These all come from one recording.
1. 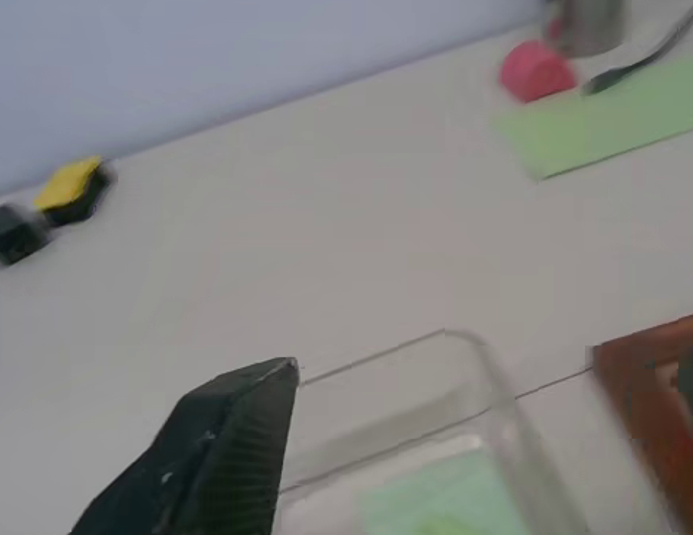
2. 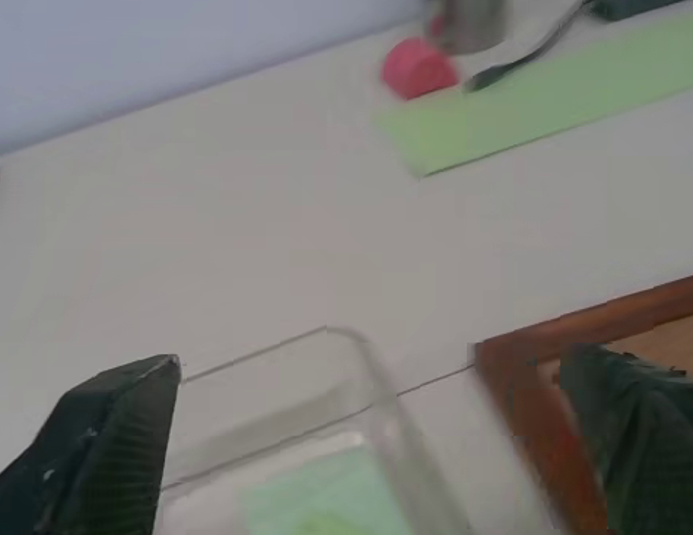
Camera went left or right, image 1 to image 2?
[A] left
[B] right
B

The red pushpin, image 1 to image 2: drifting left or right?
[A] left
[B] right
A

